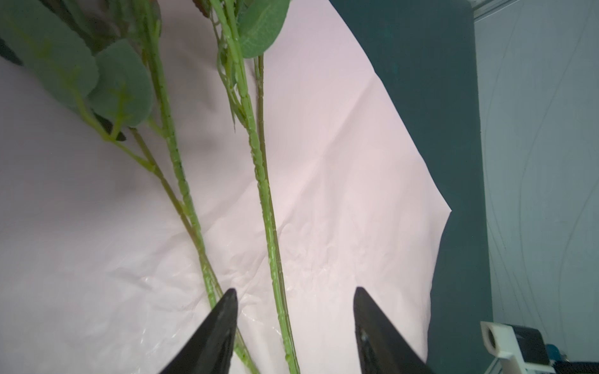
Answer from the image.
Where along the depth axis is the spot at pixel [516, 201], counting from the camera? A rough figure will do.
Approx. 0.44 m.
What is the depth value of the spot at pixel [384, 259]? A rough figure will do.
Approx. 0.27 m.
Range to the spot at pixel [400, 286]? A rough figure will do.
Approx. 0.29 m.
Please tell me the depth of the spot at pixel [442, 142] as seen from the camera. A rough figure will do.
Approx. 0.35 m.
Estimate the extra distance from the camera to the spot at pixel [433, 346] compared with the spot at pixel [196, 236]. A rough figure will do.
Approx. 0.18 m.
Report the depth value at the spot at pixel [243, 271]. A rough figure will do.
Approx. 0.17 m.
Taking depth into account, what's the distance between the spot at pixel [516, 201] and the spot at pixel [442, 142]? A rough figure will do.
Approx. 0.25 m.
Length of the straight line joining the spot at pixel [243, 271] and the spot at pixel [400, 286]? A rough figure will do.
Approx. 0.22 m.
